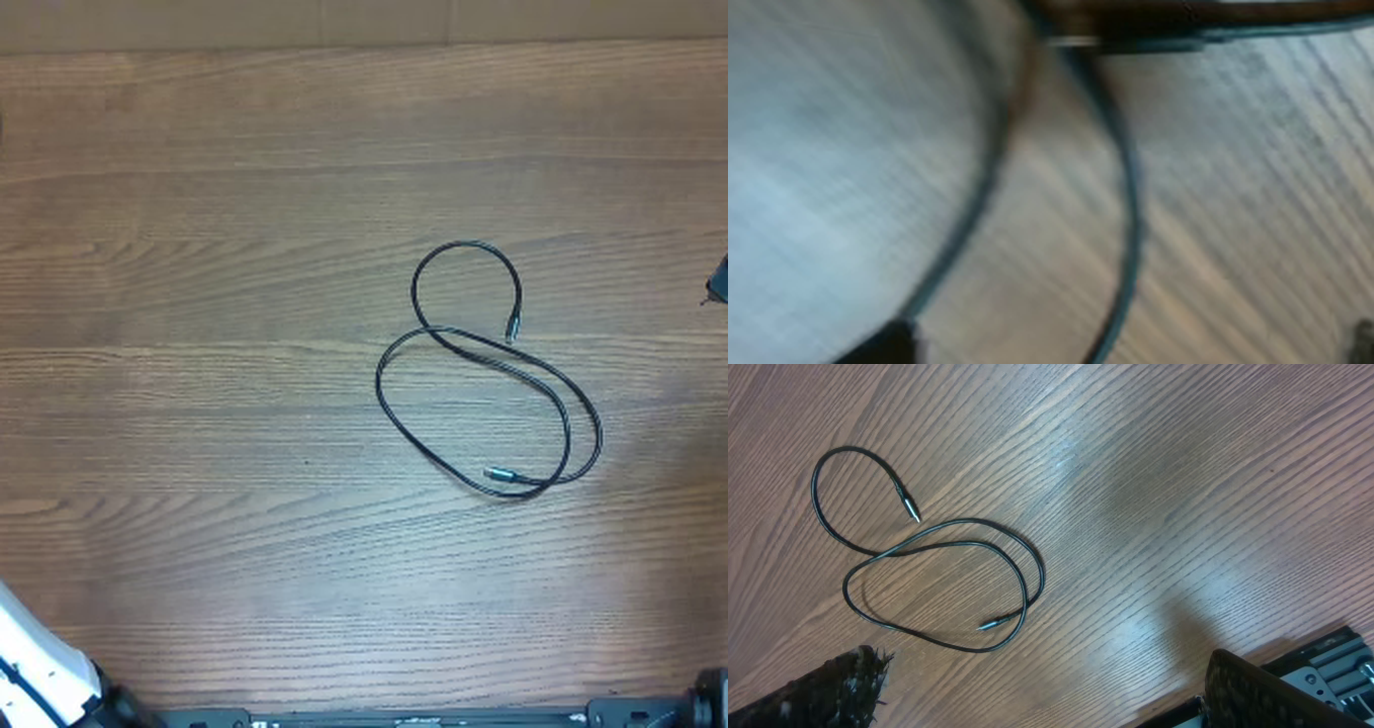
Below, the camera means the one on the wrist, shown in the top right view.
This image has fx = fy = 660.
- Please give the horizontal and the vertical move that line up the jaws with the plug at (1137, 26).
- 0.000 m right and 0.030 m up in the gripper's own frame.
- What distance is the plug at (1137, 26) from the camera at?
- Around 0.141 m.
